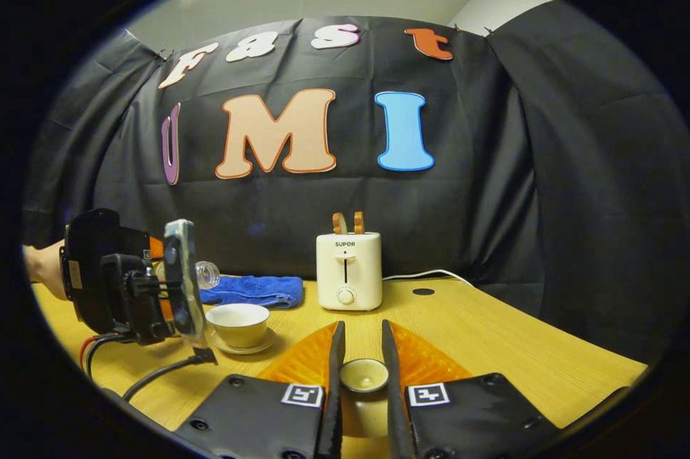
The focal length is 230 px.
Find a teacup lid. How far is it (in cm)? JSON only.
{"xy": [364, 374], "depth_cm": 9.2}
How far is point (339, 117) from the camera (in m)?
0.628
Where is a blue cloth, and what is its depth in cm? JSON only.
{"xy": [253, 291], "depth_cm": 46.0}
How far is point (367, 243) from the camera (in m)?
0.428
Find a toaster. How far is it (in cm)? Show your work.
Pixel: (349, 270)
Edges: (316, 267), (381, 263)
Span in pixels = √((381 - 316)² + (267 - 263)²) = 65 px
True span ≈ 13.0 cm
Distance = focal length × true span / span in pixels = 230 × 13.0 / 65 = 46.0 cm
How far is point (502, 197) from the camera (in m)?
0.607
